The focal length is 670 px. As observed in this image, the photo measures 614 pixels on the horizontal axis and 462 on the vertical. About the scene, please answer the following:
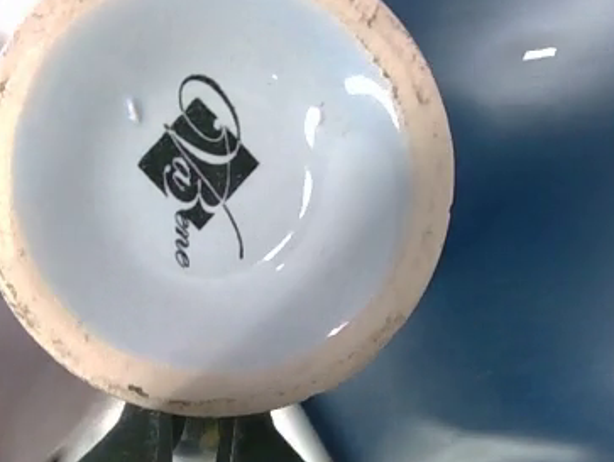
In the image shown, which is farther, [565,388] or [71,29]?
[565,388]

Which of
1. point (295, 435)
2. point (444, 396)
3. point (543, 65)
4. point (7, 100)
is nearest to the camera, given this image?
point (7, 100)

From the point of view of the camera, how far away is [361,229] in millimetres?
93

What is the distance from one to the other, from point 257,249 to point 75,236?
2.5 cm

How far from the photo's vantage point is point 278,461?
89 millimetres

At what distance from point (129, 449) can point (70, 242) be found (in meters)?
0.03

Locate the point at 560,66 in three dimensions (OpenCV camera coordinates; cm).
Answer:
(8.3, -5.3, 23.3)

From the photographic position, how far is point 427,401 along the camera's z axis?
261 millimetres

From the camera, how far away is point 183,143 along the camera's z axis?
8.9 cm

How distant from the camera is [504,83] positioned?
0.784 ft

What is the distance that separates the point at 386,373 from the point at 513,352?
0.156 feet

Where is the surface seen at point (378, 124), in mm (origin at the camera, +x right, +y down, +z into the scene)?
(9, -14, 92)

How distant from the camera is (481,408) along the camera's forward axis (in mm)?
255

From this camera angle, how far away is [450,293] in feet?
0.83

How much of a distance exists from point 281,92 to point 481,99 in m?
0.17

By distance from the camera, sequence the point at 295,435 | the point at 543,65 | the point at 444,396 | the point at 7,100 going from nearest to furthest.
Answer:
the point at 7,100, the point at 543,65, the point at 444,396, the point at 295,435

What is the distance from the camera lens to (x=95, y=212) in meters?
0.09

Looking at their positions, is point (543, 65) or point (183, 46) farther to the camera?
point (543, 65)

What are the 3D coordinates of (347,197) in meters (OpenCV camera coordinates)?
(0.005, -0.004, 0.093)

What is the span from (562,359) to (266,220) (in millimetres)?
187

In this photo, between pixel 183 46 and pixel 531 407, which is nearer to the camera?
pixel 183 46

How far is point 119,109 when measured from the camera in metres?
0.09
